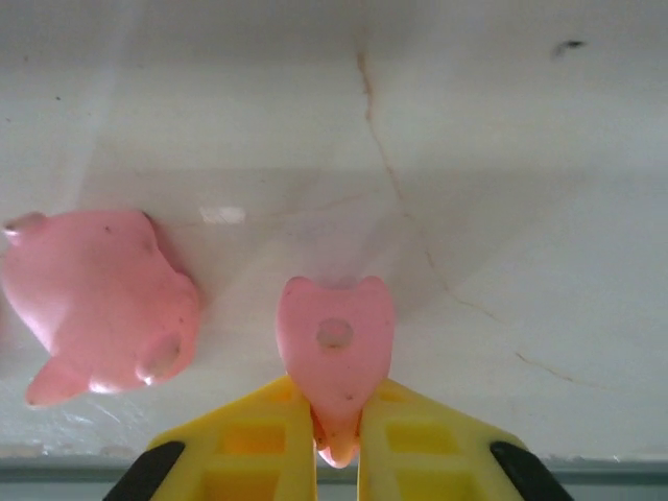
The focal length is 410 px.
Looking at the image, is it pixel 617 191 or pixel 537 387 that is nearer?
pixel 617 191

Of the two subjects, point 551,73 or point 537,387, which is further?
point 537,387

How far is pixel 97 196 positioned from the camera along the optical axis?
9.3cm

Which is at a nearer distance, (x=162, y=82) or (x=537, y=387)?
(x=162, y=82)

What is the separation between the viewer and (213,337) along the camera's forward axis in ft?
0.37

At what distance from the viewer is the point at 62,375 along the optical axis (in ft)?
0.28

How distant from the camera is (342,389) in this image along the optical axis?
7.7cm

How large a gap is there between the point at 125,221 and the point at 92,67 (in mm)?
31

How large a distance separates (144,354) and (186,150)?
0.04 metres

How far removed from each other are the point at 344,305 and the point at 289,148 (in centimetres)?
3.5

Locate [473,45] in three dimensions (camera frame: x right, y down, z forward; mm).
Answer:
(27, -39, 77)

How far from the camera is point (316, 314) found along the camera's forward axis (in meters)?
0.08

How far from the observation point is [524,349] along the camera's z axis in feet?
0.37

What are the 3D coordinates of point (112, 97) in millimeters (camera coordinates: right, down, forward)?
(-44, -31, 82)

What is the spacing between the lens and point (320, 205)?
0.09m

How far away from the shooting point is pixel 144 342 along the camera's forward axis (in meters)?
0.09

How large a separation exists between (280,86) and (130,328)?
0.06 meters
